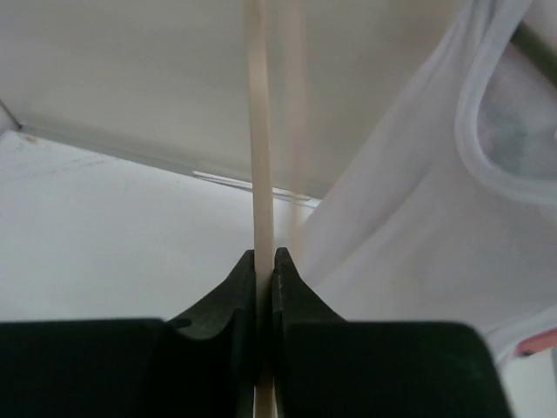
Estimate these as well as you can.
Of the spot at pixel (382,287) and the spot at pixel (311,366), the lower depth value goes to the spot at pixel (311,366).
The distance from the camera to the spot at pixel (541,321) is 222 mm.
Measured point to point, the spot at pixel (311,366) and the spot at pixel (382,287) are 334 mm apart.
